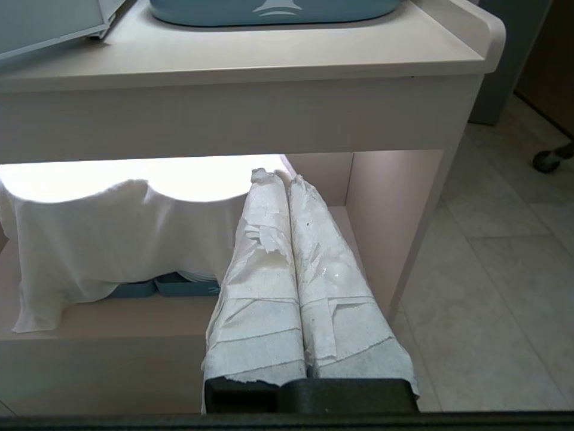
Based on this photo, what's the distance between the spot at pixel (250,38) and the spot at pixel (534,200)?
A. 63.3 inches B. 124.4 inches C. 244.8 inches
A.
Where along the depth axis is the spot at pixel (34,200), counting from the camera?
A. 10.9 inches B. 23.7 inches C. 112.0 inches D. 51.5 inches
B.
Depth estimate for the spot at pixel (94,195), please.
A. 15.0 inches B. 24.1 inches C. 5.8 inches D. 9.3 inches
B.
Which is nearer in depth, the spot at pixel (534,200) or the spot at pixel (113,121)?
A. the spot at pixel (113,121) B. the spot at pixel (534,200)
A.
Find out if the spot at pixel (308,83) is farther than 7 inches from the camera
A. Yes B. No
A.
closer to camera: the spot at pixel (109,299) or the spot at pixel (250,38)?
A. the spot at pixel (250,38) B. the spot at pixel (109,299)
A.
